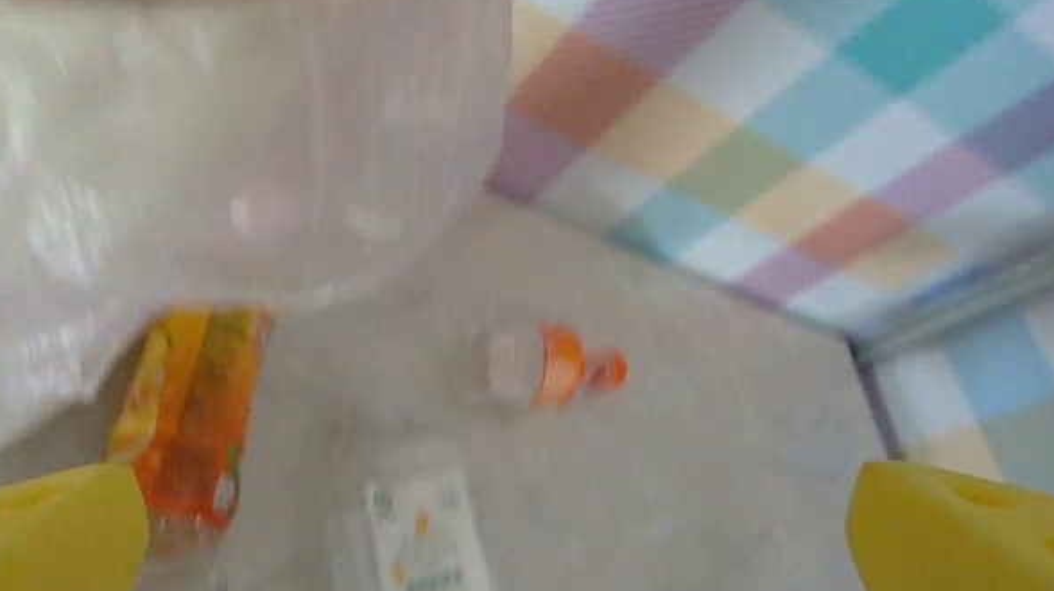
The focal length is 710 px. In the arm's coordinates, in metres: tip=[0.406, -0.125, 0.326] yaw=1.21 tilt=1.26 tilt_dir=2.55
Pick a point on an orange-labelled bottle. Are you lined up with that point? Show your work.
Orange-labelled bottle: pixel (561, 366)
Spot straight below the gripper: below the picture
Error right in the picture ≈ 0.219 m
Error up in the picture ≈ 0.214 m
Picture right, in the arm's axes = (cos(yaw), sin(yaw)) = (cos(1.21), sin(1.21)) = (0.353, 0.936)
Picture up, in the arm's axes = (-sin(yaw), cos(yaw)) = (-0.936, 0.353)
Move = error right × picture right + error up × picture up = 0.219 × (0.353, 0.936) + 0.214 × (-0.936, 0.353) = (-0.123, 0.281) m
New position = tip + move = (0.406, -0.125) + (-0.123, 0.281) = (0.283, 0.156) m
Length of the move = √((-0.123)² + 0.281²) = 0.307 m
Lined up (within 0.02 m)? 0.307 ≥ 0.02, so no
